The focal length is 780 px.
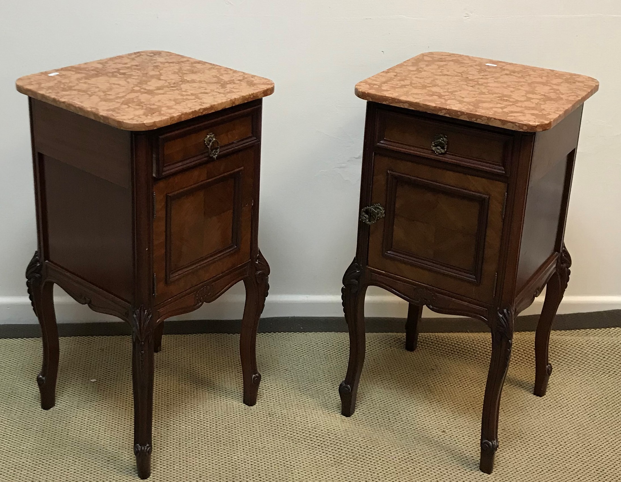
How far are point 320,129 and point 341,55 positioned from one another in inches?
8.4

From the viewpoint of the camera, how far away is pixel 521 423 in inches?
80.7

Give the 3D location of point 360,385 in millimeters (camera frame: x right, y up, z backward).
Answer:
(141, -405, -2186)

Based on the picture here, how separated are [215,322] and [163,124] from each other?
1018mm

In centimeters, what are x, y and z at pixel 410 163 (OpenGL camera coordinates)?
(22, 17, -172)

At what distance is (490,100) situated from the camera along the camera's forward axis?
5.42 ft

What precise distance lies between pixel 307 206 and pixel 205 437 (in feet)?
2.45

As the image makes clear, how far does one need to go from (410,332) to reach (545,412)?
0.45 m

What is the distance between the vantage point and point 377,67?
2.17 m

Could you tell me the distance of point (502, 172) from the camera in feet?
5.31

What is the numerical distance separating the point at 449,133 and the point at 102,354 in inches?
48.0

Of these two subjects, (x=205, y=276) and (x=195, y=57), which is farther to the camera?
(x=195, y=57)

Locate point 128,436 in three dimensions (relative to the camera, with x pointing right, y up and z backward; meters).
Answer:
(-0.45, -0.48, -1.93)

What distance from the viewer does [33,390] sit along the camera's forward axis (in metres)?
2.10

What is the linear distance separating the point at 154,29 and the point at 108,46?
131mm

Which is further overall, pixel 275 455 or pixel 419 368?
pixel 419 368

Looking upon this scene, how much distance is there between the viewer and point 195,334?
2377 mm

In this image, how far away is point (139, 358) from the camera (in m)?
1.69

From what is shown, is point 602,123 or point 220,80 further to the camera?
point 602,123

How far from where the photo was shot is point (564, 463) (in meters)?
1.91

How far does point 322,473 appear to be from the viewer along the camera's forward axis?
1850mm
